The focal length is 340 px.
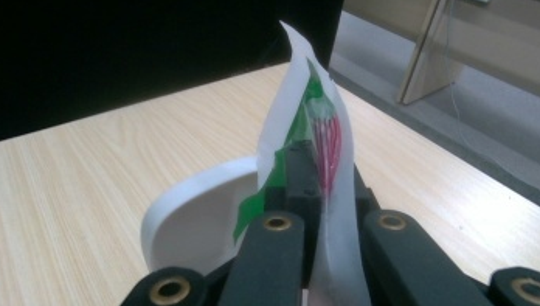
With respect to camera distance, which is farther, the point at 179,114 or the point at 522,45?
the point at 522,45

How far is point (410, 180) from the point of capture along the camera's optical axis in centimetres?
41.6

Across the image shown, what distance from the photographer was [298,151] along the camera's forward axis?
104 mm

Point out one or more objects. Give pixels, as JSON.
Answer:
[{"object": "thin plastic packet", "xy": [318, 125]}]

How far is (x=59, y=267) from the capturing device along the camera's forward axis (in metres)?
0.29

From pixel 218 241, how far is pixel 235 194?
29mm

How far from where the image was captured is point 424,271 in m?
0.06

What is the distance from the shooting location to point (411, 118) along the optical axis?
1.79m

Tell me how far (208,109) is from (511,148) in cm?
176.6

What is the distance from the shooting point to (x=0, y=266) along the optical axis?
292mm

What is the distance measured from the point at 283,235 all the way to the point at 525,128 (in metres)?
2.26

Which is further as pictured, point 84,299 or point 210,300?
point 84,299

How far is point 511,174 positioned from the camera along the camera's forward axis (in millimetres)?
1513

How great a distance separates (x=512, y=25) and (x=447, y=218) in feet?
4.63

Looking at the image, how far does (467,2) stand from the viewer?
1447 mm

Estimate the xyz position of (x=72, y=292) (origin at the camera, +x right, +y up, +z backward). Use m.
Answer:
(-0.160, -0.113, -0.279)

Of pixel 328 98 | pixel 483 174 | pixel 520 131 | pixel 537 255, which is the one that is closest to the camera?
pixel 328 98

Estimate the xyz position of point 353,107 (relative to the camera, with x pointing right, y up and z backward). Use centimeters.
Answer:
(13.2, 7.1, -52.8)
